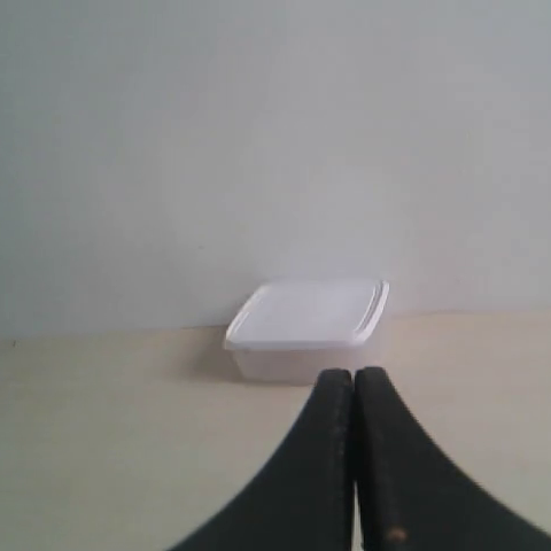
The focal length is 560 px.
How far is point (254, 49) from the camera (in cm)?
61.0
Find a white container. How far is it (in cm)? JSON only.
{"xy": [295, 330], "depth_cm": 65.1}
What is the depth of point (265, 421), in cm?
62.3
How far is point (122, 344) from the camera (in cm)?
84.5
